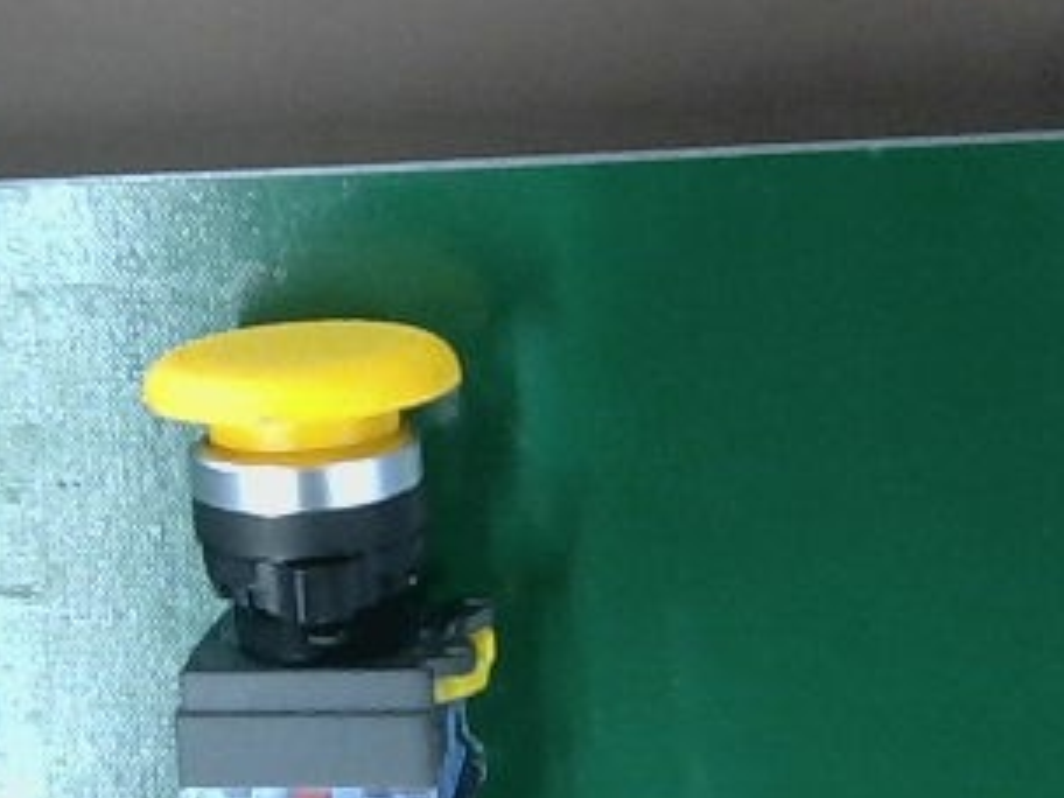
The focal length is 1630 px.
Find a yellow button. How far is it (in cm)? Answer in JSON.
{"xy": [295, 386], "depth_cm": 19.2}
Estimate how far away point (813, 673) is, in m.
0.216
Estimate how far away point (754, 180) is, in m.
0.205
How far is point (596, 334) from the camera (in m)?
0.213
